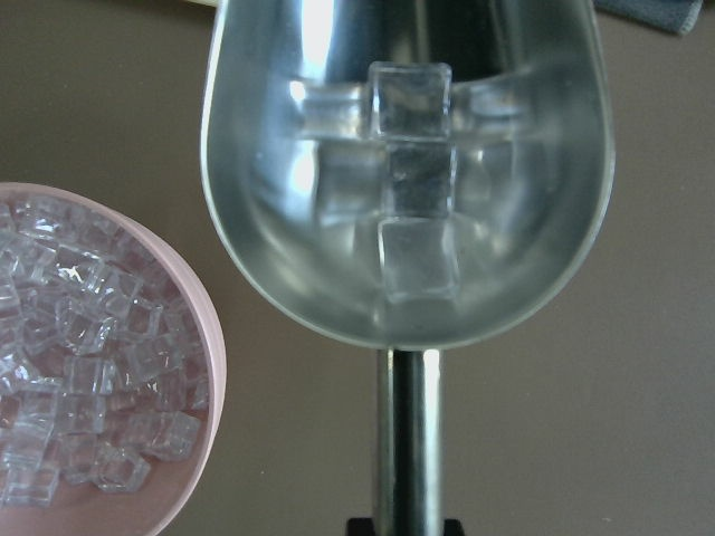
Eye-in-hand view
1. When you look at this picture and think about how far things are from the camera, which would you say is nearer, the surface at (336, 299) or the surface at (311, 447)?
The surface at (336, 299)
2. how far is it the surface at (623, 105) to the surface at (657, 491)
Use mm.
246 millimeters
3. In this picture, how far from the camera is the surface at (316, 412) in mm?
342 millimeters
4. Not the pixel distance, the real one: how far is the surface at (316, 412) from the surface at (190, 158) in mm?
186 millimeters
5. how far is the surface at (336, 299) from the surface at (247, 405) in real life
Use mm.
256 millimeters
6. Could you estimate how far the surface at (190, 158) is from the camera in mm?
334 millimeters
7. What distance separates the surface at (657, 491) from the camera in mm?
331 millimeters
